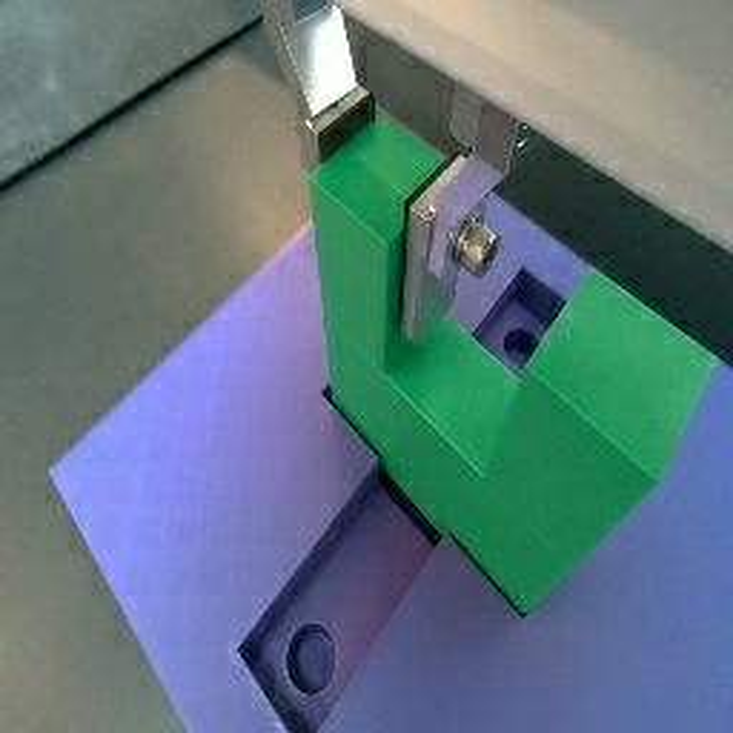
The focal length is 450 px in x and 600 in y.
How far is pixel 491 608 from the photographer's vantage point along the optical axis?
15.9 cm

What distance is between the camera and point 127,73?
0.374 metres

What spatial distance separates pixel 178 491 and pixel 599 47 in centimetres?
17.4

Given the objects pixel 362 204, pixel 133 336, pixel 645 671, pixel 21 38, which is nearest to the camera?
pixel 362 204

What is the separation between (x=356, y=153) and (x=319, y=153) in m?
0.011

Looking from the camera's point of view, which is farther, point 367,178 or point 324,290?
point 324,290

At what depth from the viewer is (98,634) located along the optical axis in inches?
8.16

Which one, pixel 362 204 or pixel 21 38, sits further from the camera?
pixel 21 38

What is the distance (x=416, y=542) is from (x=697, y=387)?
4.66 inches

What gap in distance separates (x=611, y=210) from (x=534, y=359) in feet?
0.832

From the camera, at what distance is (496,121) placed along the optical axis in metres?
0.100

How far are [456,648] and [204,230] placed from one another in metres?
0.260

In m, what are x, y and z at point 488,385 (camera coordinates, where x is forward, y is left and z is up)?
(0.152, -0.044, -0.005)

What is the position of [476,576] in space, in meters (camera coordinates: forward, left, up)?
(0.164, -0.044, -0.058)

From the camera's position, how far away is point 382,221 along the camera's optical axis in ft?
0.388

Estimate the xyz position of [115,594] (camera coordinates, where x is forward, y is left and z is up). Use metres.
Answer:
(0.163, 0.089, -0.063)

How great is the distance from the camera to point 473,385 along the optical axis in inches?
5.99

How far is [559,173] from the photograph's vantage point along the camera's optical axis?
31.5cm

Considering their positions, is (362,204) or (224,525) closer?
(362,204)

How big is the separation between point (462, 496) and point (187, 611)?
10.3cm

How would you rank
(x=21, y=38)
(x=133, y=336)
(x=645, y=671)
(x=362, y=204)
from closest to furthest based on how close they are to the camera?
(x=362, y=204) < (x=645, y=671) < (x=133, y=336) < (x=21, y=38)

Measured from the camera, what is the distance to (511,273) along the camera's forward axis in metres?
0.224

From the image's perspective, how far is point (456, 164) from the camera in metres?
0.117
